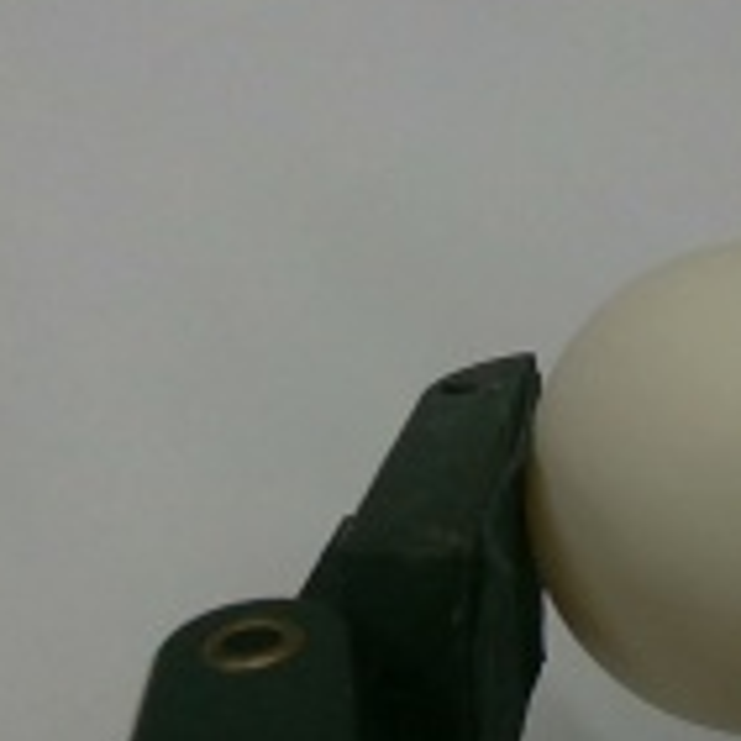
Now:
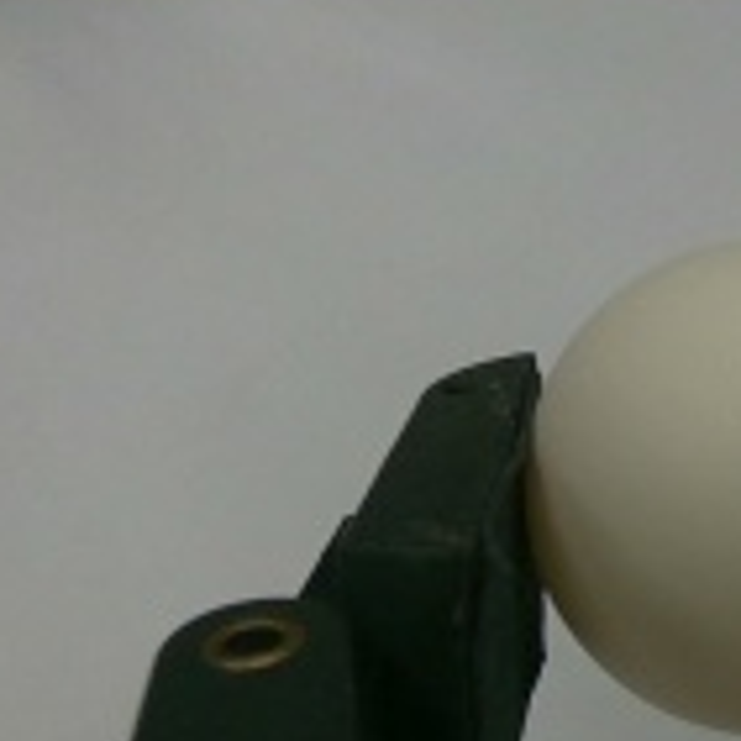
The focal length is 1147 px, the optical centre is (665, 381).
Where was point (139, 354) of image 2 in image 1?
[36, 47]
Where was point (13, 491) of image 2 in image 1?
out of view
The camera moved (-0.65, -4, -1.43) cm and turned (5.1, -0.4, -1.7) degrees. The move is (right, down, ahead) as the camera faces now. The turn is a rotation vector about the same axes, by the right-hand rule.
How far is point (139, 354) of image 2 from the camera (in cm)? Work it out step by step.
In image 1: (36, 47)
Lens distortion: small
Corrected for the turn = (36, 47) rotated by (-5.1, 0.4, 1.7) degrees = (69, 138)
Parallax in y = 138 − 354 = -216 px
Pixels from centre = 138 − 381 = -243 px
Depth = (focal length × move down − pixels from centre × move ahead) / parallax = (1147 × (-4) − (-243) × (-1.43)) / (-216) = (-4588 − 347.49) / (-216) = -4935.49 / (-216) = 22.8 cm
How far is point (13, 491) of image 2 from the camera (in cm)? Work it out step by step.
In image 1: out of view, so can't triangulate
Depth by eye ≈ 20.4 cm
